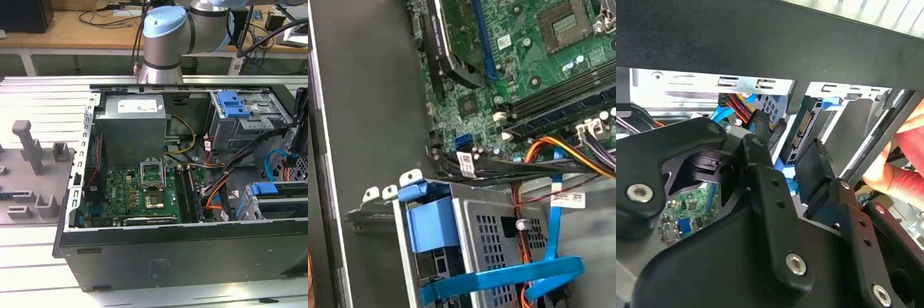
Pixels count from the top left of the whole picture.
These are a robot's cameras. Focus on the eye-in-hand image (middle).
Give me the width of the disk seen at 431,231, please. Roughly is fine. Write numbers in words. three centimetres
